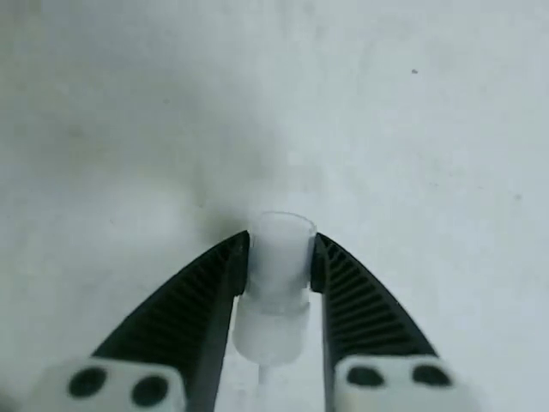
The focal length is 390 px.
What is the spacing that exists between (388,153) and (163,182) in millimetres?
82

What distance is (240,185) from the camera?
14.3 cm

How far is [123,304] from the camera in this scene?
0.160 metres

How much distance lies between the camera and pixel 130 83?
0.129 meters

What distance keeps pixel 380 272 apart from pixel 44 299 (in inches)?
5.42

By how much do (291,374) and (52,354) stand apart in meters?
0.105

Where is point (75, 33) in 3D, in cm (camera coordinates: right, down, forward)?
(-6.6, -5.5, 12.3)

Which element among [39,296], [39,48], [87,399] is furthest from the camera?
[39,296]

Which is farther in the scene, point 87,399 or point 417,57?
point 417,57

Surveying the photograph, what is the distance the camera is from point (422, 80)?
132 millimetres

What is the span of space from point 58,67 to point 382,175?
4.56 inches

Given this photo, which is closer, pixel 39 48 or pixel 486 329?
pixel 39 48

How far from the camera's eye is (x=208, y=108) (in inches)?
5.21

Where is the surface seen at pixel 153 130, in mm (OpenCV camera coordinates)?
(-45, -26, 134)

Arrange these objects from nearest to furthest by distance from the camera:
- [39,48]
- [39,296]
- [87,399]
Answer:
[87,399] → [39,48] → [39,296]

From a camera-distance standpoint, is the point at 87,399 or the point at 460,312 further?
the point at 460,312

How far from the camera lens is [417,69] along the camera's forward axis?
0.130m

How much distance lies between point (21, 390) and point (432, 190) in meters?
0.200

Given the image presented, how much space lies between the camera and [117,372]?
7.3 centimetres

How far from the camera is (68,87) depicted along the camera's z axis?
0.421 ft

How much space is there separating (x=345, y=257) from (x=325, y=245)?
1.0cm

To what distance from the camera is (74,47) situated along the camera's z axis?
12.4 cm

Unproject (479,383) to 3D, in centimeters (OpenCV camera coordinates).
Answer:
(9.2, 8.3, 18.2)
